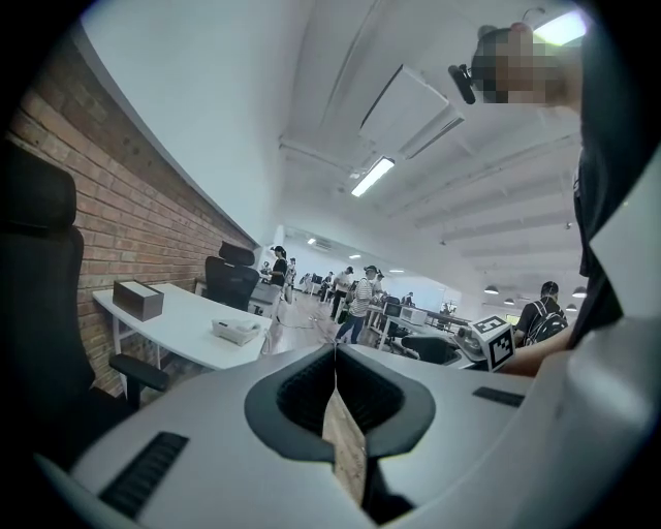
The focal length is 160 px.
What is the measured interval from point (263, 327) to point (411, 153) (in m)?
2.377

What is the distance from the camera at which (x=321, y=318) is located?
4.327 meters

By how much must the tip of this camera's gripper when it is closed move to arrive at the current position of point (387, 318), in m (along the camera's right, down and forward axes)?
(1.072, 0.974, 2.801)

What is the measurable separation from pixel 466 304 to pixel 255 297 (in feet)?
22.134

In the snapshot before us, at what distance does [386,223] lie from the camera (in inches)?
166.40

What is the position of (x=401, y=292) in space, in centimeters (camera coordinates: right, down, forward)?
(215.0, 82.5, 467.0)

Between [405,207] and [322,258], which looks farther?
[322,258]

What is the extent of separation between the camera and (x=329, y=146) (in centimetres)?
225.9

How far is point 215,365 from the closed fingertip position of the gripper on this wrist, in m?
0.526

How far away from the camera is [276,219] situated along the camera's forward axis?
11.554 feet

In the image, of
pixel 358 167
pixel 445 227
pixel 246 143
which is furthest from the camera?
pixel 445 227

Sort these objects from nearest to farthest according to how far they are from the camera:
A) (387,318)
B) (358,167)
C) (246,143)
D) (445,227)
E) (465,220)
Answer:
(246,143) < (358,167) < (387,318) < (465,220) < (445,227)

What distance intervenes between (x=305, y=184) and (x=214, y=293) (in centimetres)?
328.5

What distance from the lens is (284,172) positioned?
9.723 feet

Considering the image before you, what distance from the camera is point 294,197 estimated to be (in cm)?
358.4

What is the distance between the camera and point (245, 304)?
135.0 cm

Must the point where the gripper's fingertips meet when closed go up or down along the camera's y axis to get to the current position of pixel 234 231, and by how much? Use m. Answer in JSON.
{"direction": "up", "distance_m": 0.548}

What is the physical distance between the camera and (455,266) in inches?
189.55

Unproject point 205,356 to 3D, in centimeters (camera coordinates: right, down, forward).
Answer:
(-41.8, 29.4, 38.2)

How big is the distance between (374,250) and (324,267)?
1.716 m

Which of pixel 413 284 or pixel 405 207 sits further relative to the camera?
pixel 413 284

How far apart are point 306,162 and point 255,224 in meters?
1.562

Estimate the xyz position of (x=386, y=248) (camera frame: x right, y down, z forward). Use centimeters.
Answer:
(152.1, -52.3, 427.9)

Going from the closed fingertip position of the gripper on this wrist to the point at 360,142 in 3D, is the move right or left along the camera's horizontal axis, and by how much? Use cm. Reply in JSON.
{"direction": "right", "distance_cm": 42.4}

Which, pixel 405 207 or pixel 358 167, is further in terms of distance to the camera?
pixel 405 207

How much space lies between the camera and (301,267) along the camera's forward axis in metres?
4.958

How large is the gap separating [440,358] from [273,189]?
10.573ft
